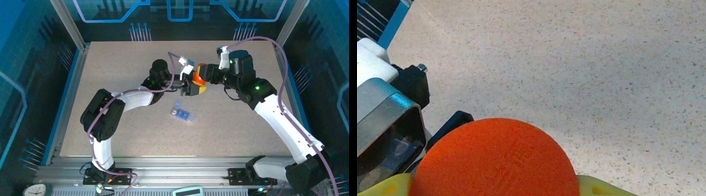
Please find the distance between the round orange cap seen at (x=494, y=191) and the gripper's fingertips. about 1.8 centimeters
